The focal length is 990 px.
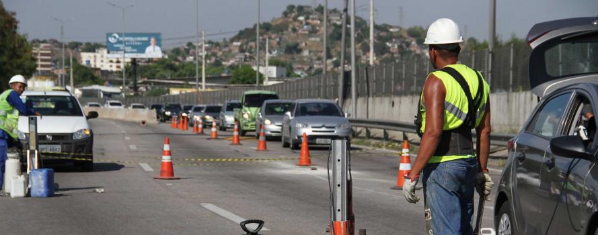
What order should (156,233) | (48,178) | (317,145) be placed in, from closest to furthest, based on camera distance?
(156,233), (48,178), (317,145)

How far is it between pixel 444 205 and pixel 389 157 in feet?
61.5

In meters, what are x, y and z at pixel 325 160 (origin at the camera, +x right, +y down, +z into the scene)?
(0.63, 1.02, 23.27)

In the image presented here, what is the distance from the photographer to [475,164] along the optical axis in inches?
240

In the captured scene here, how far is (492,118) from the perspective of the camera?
2955cm

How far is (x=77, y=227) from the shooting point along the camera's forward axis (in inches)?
412

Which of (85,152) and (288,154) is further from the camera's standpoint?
(288,154)

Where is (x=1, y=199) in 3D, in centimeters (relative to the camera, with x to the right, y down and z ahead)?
(-402, 111, 1340)

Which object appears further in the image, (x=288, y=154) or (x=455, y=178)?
(x=288, y=154)

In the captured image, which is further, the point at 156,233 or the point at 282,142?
the point at 282,142

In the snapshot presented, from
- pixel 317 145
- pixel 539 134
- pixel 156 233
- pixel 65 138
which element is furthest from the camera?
pixel 317 145

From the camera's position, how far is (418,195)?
47.7 feet

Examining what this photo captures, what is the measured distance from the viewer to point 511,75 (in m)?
28.8

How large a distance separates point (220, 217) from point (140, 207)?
1470 millimetres

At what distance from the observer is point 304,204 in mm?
13031

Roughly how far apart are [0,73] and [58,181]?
51.4m

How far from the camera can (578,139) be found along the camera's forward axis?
19.9ft

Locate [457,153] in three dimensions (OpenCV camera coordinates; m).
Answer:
(0.96, 0.22, 6.01)

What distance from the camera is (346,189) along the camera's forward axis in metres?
6.42

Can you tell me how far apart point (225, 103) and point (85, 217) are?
3551 centimetres

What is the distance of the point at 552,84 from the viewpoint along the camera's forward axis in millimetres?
8516

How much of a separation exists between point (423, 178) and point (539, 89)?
2787 millimetres

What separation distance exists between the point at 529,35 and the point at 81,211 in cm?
603
